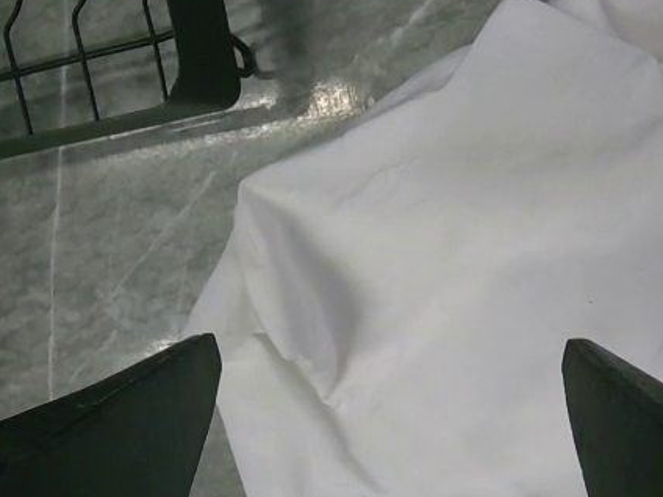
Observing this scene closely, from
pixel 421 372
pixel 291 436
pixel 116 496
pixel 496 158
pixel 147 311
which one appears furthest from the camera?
pixel 147 311

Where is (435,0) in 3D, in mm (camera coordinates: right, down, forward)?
(44, -105, 260)

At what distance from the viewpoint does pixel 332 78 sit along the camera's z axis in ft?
0.92

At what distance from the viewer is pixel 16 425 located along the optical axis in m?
0.10

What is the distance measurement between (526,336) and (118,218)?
21.0cm

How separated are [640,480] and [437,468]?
0.678 feet

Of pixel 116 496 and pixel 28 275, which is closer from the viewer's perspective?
pixel 116 496

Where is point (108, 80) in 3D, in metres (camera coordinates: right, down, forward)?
(-0.106, -0.080, 0.313)

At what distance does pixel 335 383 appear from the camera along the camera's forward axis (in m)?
0.29

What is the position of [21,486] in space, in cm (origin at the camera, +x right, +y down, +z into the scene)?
(-3.8, 3.0, 8.0)

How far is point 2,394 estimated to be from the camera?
1.225 ft

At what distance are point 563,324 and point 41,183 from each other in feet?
0.88

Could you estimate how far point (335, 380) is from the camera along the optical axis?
293mm

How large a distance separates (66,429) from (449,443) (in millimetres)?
221

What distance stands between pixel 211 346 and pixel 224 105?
6.11 inches

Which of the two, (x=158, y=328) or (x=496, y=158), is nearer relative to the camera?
(x=496, y=158)

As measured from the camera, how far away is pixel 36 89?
1.071 ft

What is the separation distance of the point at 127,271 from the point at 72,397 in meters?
0.23

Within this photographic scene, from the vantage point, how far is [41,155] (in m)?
0.33

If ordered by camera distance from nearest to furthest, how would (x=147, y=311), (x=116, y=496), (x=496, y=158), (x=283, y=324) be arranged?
(x=116, y=496), (x=496, y=158), (x=283, y=324), (x=147, y=311)

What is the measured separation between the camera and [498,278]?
25.9 centimetres

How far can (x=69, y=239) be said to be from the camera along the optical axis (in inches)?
13.31

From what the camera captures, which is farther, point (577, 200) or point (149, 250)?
point (149, 250)
